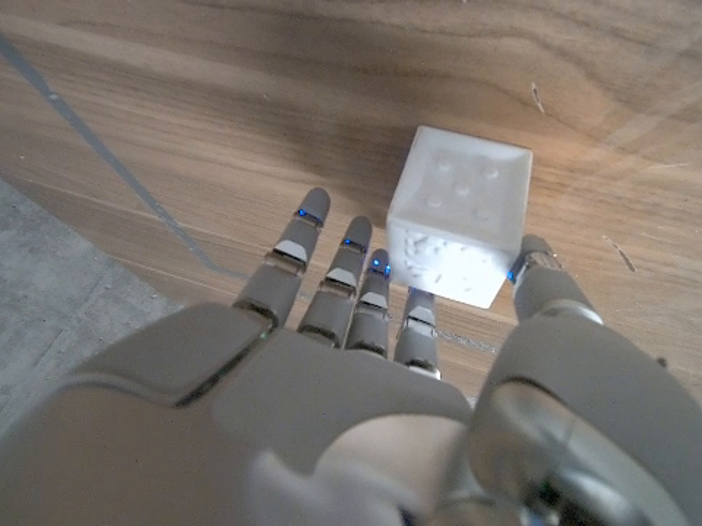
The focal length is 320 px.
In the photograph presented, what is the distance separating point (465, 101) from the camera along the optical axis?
0.441 ft

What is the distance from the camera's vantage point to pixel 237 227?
0.305 metres

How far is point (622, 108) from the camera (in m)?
0.112

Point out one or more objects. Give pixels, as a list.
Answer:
- small box (461, 214)

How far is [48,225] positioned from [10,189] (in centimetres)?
5.0

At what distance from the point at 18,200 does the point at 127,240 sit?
110 millimetres

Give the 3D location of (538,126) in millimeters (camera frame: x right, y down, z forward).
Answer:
(80, -54, 130)

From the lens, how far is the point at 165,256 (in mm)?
439

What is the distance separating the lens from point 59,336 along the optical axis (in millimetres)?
479

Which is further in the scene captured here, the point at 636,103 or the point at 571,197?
the point at 571,197

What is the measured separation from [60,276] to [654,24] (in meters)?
0.601

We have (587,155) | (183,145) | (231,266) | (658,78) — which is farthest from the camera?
(231,266)

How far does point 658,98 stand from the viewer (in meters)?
0.105

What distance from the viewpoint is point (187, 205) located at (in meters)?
0.301

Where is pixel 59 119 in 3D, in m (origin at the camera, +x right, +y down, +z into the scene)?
(-0.205, -0.095, 0.262)

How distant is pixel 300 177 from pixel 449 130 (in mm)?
104

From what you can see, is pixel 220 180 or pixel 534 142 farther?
pixel 220 180

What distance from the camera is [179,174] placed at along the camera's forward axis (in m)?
0.266
